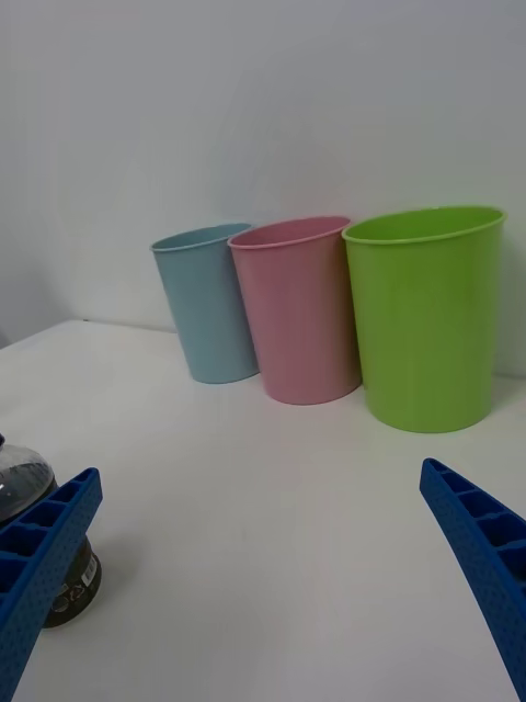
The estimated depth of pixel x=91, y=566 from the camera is 14.5 inches.
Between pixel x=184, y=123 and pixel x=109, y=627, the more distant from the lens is pixel x=184, y=123.
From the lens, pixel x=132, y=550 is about 16.1 inches away.
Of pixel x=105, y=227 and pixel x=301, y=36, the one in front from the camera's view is pixel x=301, y=36.
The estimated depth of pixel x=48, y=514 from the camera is 4.7 inches.
